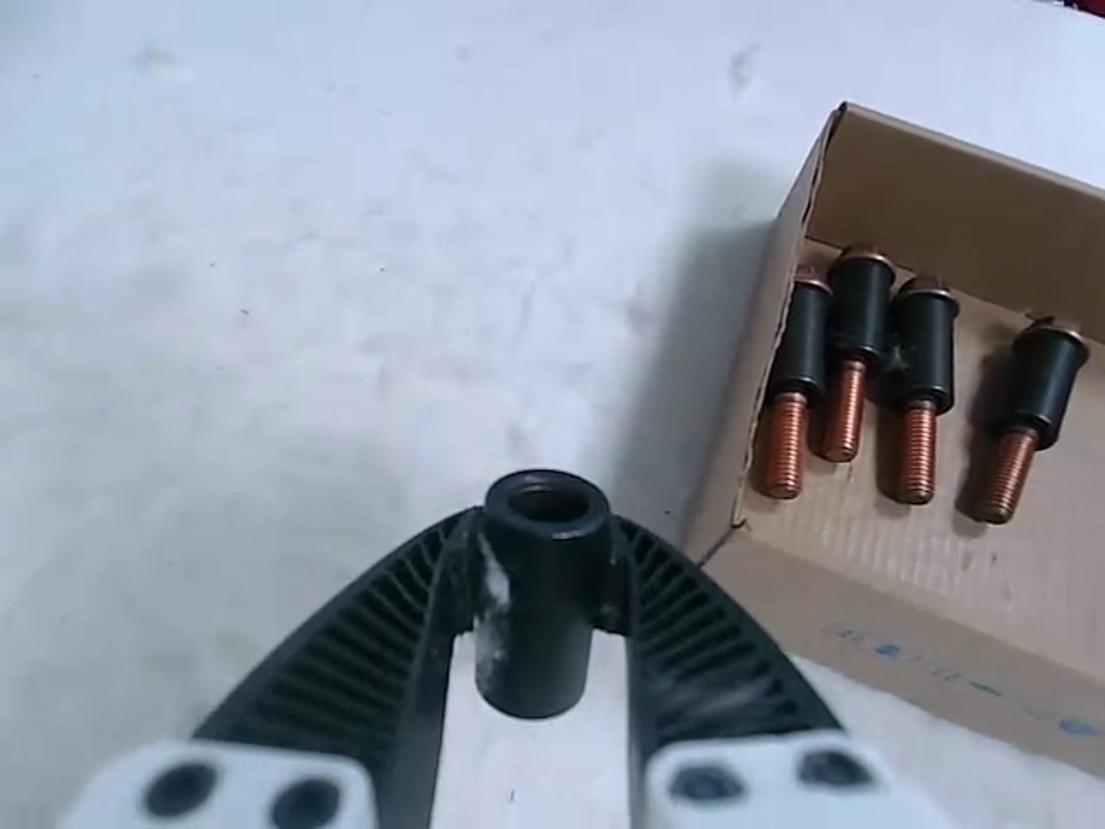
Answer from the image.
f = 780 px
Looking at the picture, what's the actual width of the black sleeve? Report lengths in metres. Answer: roughly 0.020 metres
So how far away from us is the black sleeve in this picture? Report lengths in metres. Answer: roughly 0.117 metres
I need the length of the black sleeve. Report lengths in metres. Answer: roughly 0.041 metres
